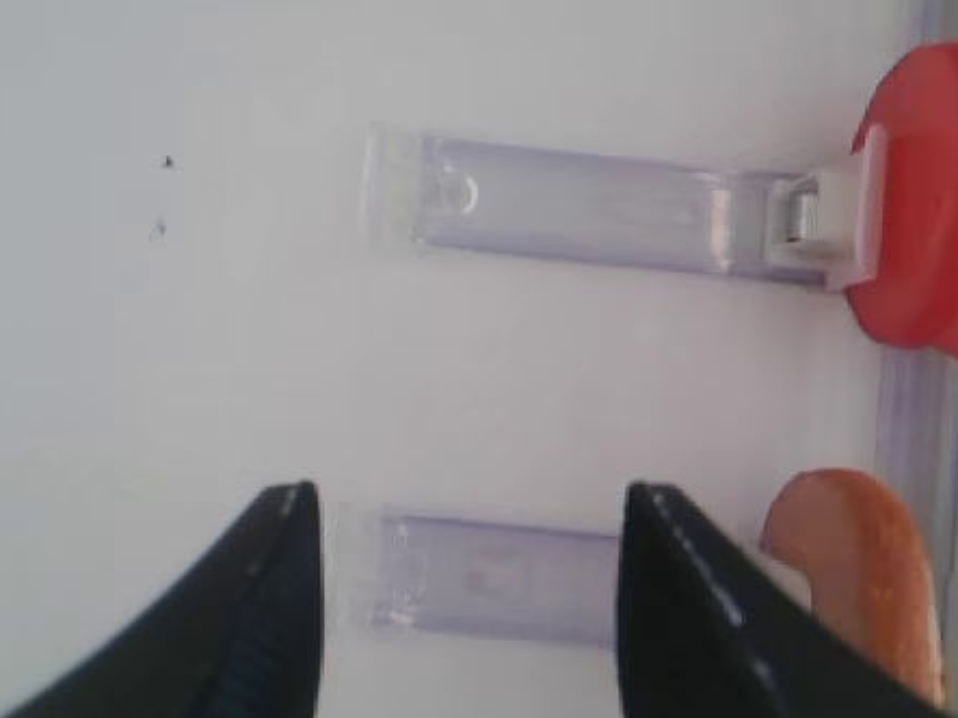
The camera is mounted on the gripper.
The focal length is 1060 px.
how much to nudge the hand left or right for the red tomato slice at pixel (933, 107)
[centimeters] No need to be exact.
Right by 12 cm.
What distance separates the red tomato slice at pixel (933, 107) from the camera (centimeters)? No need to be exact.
Approx. 27 cm.
